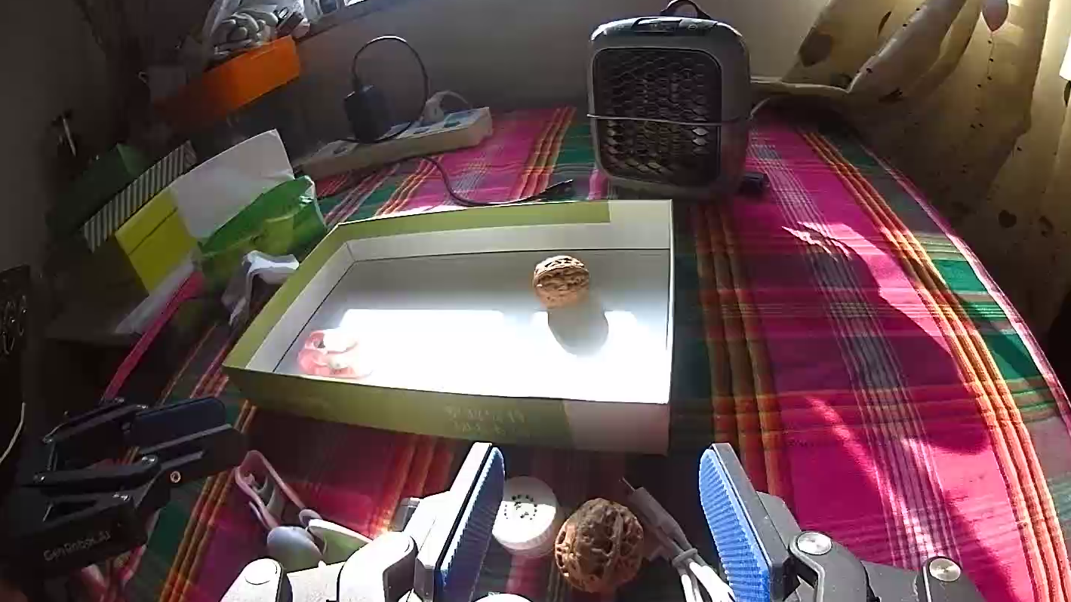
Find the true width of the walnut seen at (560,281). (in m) 0.030 m or so.
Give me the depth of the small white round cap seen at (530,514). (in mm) I'd estimate 152 mm.
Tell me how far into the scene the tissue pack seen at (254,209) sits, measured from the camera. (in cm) Close to 33.9 cm.
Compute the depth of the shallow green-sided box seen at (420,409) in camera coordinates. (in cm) Somewhere near 18.4 cm.
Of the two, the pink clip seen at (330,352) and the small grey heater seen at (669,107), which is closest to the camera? The pink clip is nearer the lens.
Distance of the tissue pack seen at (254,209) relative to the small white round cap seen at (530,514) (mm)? 397 mm
